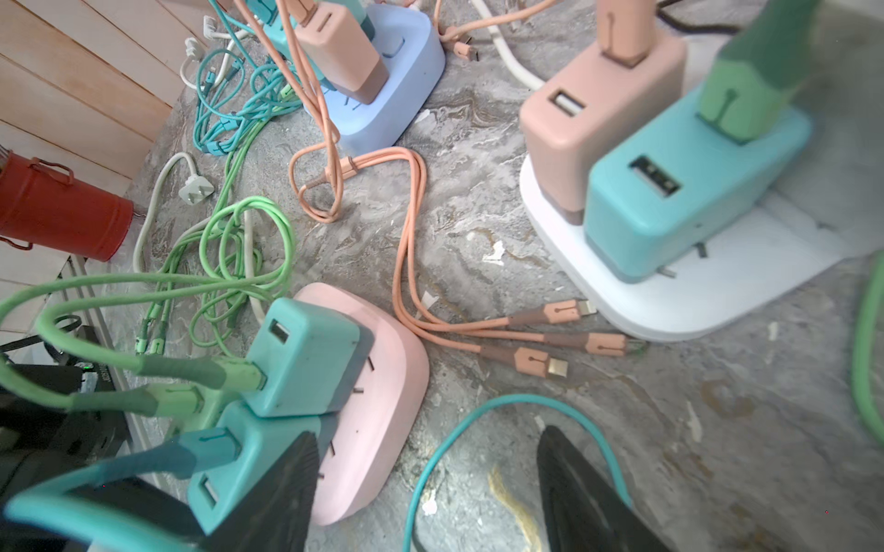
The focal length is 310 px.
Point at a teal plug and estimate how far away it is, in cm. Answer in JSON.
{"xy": [311, 347], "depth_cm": 12.3}
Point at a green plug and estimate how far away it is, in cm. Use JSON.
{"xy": [762, 64], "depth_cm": 5.6}
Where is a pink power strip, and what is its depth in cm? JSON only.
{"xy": [379, 412], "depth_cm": 14.2}
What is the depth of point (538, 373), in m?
0.144
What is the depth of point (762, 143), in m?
0.068
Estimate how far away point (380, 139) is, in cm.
21.8
